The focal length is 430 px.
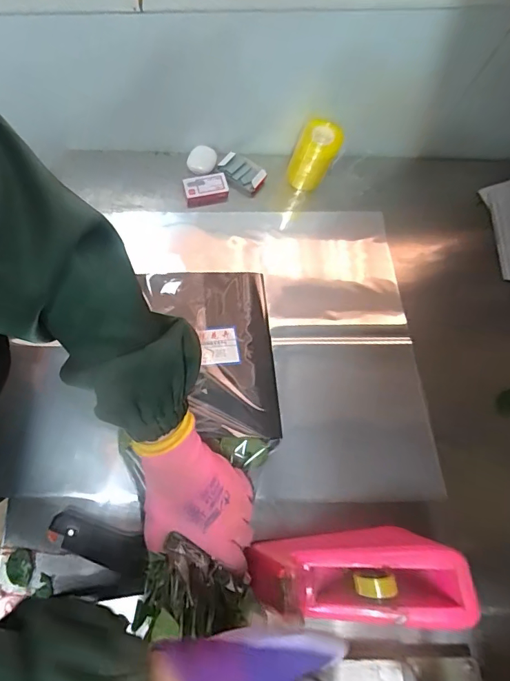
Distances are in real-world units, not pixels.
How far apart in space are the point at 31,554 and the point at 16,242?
0.411m

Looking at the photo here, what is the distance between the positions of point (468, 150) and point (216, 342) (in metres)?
0.607

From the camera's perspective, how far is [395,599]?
0.478 metres

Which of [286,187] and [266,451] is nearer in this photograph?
[266,451]

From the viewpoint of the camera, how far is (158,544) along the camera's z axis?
42.1 centimetres

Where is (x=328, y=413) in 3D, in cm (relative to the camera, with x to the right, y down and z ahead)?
(9.1, 9.9, 65.0)

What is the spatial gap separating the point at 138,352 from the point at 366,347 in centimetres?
40.0

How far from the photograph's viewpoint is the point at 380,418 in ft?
2.082

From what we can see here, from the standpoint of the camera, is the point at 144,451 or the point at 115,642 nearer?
the point at 115,642

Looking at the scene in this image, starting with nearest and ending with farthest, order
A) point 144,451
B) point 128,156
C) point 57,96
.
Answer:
point 144,451
point 57,96
point 128,156

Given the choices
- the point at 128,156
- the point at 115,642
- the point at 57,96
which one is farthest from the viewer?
the point at 128,156

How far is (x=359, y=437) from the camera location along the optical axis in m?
0.642

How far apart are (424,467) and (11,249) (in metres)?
0.566

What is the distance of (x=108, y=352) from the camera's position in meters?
0.319

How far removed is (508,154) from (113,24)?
2.201 feet

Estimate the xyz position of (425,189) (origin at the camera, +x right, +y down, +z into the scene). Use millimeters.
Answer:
(276, -263, 790)

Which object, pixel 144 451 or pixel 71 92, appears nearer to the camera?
pixel 144 451

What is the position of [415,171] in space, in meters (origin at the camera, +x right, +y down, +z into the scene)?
(0.257, -0.291, 0.776)

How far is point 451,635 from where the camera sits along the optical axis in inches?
22.66

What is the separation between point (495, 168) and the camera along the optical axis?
30.06 inches

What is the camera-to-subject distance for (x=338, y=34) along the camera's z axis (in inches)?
20.83

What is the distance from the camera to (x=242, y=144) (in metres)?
0.680

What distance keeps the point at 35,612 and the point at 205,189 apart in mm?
563
